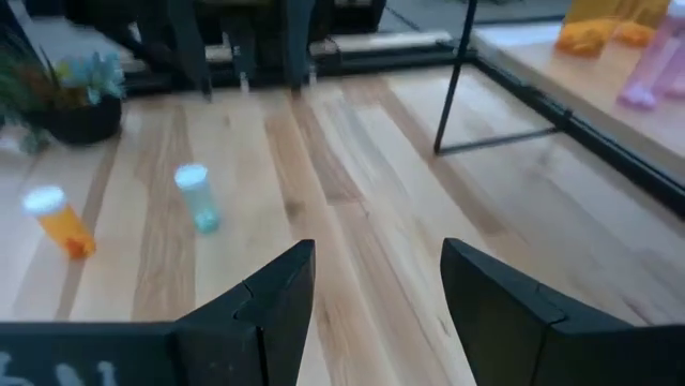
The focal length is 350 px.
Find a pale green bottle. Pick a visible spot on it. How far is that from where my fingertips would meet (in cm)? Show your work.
Where the fingertips would meet: pixel (381, 253), depth: about 10.9 cm
Pale green bottle: pixel (195, 201), depth: about 29.7 cm
Forward = object depth - fingertip depth = 29.7 - 10.9 = 18.8 cm
Right of the fingertips: about -14.2 cm
Down from the fingertips: about -1.3 cm
Total distance = sqrt(forward^2 + right^2 + down^2) = sqrt(18.8^2 + (-14.2)^2 + (-1.3)^2) = 23.6 cm
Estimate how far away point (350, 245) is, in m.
0.323
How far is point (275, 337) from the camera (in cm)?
6.6
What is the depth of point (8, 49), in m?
0.347
